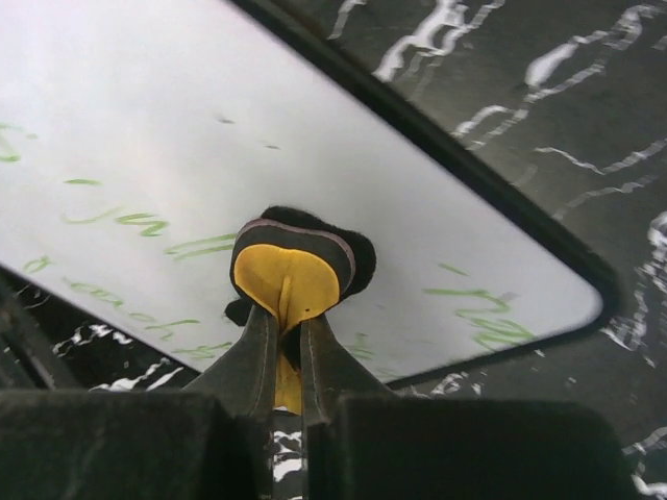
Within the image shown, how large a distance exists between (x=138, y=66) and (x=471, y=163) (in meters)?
0.08

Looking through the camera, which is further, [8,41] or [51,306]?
[51,306]

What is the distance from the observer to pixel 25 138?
0.14 m

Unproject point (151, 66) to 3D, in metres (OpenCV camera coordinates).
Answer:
(-0.043, -0.044, 0.105)

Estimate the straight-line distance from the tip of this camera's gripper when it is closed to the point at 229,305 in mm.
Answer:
40

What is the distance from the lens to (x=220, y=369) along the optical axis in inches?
3.48

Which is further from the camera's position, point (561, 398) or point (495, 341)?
point (561, 398)

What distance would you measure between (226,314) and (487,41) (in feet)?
0.62

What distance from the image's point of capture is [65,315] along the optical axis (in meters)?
0.29

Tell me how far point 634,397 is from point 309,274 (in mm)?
218

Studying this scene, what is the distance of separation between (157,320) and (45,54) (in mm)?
135

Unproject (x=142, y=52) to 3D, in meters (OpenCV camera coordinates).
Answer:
(-0.045, -0.046, 0.102)

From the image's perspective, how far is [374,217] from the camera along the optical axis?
0.404ft

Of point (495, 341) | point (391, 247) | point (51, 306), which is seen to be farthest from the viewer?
point (51, 306)

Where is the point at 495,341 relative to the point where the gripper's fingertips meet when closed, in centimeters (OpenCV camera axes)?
(7.3, 1.1, 0.4)

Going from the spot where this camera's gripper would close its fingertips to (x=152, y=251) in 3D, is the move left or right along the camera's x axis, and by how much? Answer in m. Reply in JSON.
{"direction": "left", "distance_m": 0.049}

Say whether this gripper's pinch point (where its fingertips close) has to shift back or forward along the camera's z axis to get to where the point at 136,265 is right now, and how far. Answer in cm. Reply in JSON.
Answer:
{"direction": "forward", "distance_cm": 3.0}

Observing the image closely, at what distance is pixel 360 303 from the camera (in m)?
0.16

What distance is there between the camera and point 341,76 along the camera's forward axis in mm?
96

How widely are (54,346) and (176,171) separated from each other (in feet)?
0.77

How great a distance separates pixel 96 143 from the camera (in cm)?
13.0

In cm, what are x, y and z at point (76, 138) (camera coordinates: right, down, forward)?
(-7.8, -3.4, 13.0)

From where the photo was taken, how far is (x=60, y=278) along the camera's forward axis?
209 mm

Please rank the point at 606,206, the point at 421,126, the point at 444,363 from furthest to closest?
the point at 606,206, the point at 444,363, the point at 421,126

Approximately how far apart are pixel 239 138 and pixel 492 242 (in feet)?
0.23

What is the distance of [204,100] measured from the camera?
4.26 inches

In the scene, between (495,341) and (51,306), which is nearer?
(495,341)
